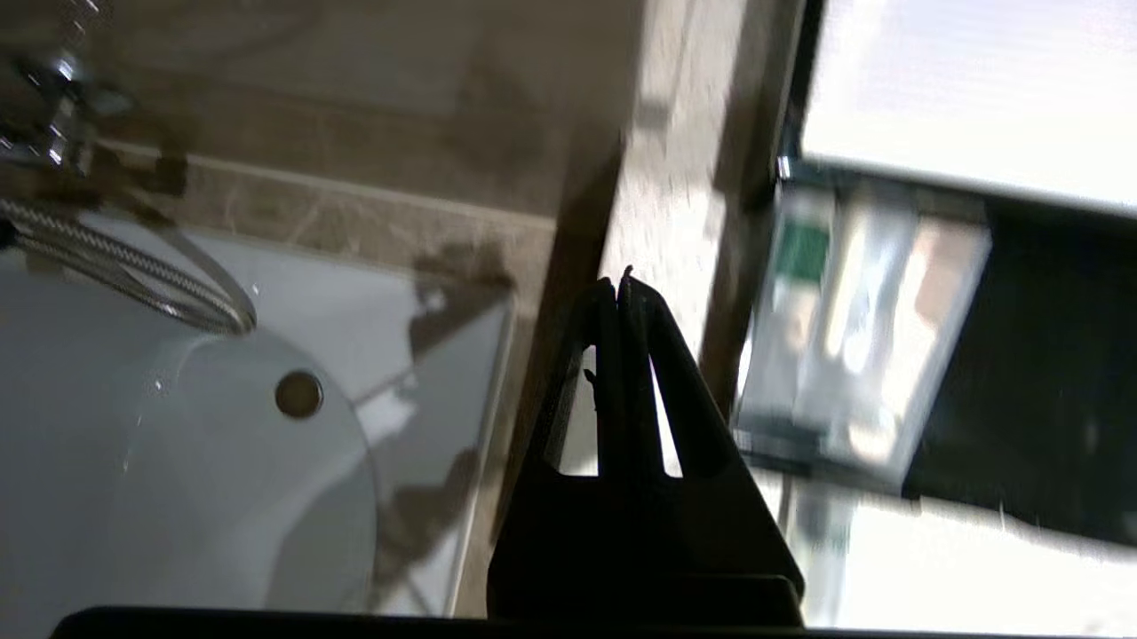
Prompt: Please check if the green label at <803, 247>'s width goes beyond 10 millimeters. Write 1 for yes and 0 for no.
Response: 1

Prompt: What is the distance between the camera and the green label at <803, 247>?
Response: ~12.5 inches

